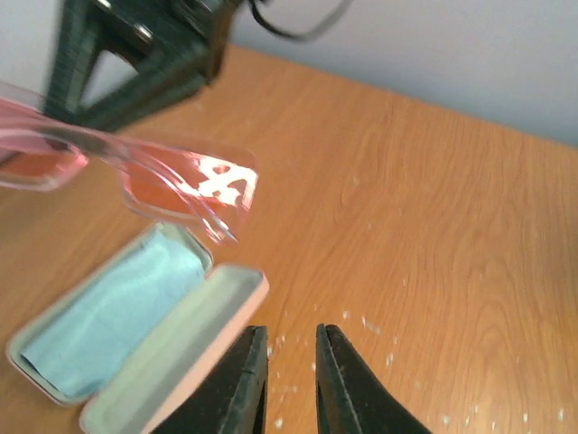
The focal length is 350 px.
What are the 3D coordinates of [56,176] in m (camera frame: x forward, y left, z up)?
(0.160, 0.105, 0.019)

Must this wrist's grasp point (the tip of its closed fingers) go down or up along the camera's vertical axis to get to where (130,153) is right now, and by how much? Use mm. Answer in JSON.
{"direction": "up", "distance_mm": 64}

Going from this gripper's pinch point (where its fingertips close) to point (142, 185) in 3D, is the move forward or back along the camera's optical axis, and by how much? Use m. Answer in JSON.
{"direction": "forward", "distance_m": 0.071}

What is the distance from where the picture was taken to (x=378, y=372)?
0.984 feet

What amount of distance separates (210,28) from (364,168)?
34.6 cm

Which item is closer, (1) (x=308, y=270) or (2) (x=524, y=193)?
(1) (x=308, y=270)

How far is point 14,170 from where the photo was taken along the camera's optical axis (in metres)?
0.156

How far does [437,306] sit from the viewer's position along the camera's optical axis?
346 mm

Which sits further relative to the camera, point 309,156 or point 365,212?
point 309,156

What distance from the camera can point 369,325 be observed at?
0.327 m

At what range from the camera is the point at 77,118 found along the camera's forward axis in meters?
0.159

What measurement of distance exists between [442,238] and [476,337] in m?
0.116

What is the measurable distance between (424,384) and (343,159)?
288mm

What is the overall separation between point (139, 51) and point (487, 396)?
0.354m

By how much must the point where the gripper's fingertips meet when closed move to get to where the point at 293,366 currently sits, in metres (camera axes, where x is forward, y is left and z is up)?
(0.202, -0.005, -0.090)

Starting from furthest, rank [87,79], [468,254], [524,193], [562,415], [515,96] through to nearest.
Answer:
[515,96] > [524,193] > [468,254] > [562,415] > [87,79]

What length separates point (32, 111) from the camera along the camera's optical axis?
154mm

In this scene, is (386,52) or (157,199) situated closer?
(157,199)

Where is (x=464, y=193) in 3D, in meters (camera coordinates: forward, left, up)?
(0.455, -0.231, 0.031)

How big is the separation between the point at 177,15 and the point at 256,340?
0.143m

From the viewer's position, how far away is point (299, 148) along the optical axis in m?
0.485

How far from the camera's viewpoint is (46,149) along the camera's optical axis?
0.517 ft

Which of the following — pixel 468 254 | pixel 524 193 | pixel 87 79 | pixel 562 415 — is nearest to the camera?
pixel 87 79

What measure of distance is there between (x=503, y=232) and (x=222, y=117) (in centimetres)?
40.1

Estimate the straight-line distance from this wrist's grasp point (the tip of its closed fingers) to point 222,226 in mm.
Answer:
96

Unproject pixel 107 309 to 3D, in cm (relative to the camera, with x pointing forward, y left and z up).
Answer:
(29.0, 14.8, -7.6)

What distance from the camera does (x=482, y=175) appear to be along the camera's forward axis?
48.1 centimetres
